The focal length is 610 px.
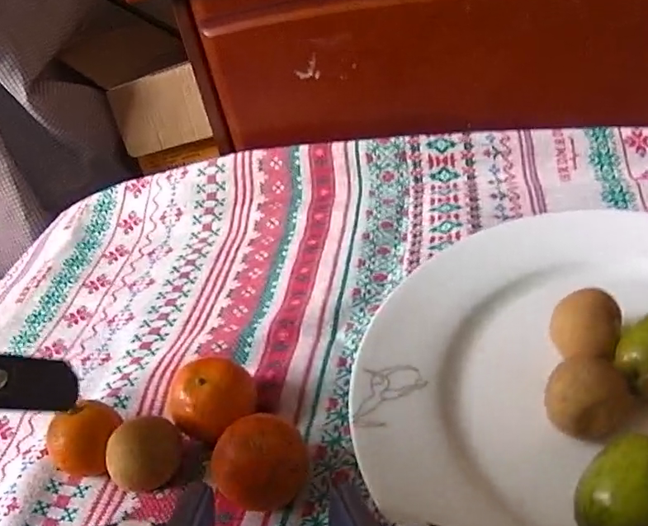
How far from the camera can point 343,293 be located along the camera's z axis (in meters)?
0.28

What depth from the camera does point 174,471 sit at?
20.2 centimetres

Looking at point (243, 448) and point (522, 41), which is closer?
point (243, 448)

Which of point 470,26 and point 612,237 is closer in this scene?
point 612,237

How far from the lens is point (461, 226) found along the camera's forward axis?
0.30 meters

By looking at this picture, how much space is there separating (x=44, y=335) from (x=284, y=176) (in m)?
0.16

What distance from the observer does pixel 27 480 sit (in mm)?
214

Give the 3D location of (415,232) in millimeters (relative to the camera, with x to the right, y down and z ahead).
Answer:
(46, -16, 307)

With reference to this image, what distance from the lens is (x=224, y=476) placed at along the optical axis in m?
0.18

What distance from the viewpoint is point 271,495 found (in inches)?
7.10

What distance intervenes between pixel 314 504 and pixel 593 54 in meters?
0.28

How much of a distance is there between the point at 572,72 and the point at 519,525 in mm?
260

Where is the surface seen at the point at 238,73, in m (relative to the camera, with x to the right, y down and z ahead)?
(-0.050, -0.118, 0.365)

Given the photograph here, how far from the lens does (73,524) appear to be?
195 millimetres

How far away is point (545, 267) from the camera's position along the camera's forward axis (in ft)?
0.83

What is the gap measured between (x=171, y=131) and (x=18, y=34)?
6.64 inches
